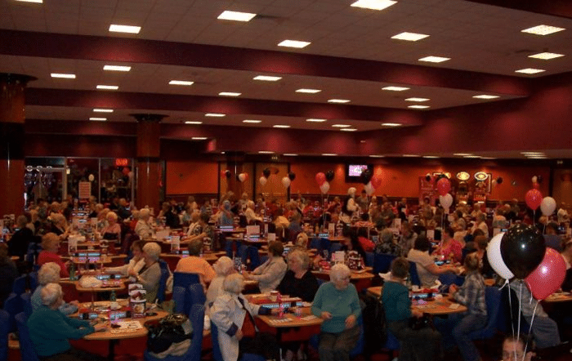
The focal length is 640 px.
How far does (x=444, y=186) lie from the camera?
56.6ft

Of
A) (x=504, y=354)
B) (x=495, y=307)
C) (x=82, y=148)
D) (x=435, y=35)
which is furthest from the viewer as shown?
(x=82, y=148)

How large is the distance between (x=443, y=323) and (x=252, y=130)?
15.7 meters

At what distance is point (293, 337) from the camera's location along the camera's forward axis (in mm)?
7277

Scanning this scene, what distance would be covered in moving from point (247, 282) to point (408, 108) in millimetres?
10399

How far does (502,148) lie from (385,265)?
20.9 feet

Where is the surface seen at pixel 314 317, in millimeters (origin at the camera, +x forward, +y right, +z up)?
(6523, 288, -1400)

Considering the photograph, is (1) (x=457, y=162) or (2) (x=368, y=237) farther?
(1) (x=457, y=162)

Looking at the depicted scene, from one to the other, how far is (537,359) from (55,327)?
3.92m

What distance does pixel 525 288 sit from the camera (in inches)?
277

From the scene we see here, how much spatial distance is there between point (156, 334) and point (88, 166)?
853 inches

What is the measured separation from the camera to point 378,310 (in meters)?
6.51

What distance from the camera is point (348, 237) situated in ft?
33.6

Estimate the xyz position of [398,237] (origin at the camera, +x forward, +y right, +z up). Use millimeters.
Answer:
(13742, 2420, -1223)

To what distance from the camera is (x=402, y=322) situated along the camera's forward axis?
21.4ft

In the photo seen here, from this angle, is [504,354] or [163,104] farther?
[163,104]

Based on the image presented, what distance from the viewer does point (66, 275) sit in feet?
28.6

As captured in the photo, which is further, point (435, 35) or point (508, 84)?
point (508, 84)

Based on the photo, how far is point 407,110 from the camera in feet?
58.6

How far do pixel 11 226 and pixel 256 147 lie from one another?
1127 centimetres

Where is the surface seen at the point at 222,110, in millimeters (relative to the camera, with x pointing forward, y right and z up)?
(15992, -1588, 1751)

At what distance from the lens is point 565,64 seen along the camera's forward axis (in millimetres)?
11586

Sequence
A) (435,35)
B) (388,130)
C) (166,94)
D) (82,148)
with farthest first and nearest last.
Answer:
(82,148) > (388,130) > (166,94) > (435,35)
